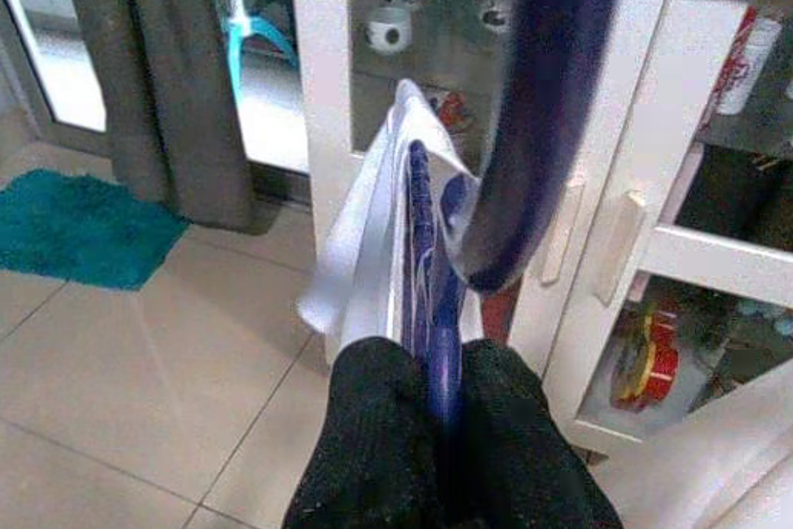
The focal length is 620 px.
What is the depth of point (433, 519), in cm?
6.2
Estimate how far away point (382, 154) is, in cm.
19.6
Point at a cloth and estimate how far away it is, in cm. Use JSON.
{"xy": [148, 14], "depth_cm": 94.2}
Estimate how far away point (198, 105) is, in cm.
102.6
